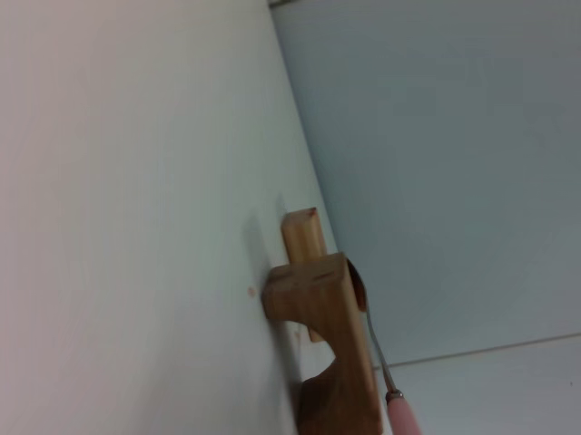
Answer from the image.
Range to pixel <562, 388>?
=> 62.2 cm, roughly.
How far away from the viewer does pixel <425, 419> sit?
=> That's 66.0 cm.
Depth to pixel <109, 76>, please.
=> Somewhere near 10.8 cm.
Is it pixel <442, 256> or pixel <121, 288> that's farther from the camera?
=> Pixel <442, 256> is more distant.
ok so pixel <468, 133> and pixel <487, 299>, which one is further away from the camera in this shot
=> That's pixel <487, 299>.
